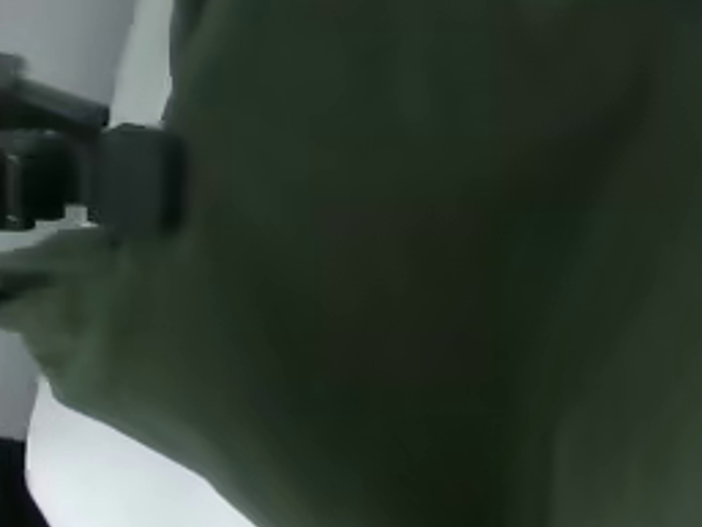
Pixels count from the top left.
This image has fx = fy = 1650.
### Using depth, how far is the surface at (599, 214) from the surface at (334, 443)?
76mm.

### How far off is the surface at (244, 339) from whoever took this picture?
359mm.

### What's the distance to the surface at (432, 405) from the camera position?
367mm.

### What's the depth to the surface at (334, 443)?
364mm.

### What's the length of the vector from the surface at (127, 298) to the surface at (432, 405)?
71mm.

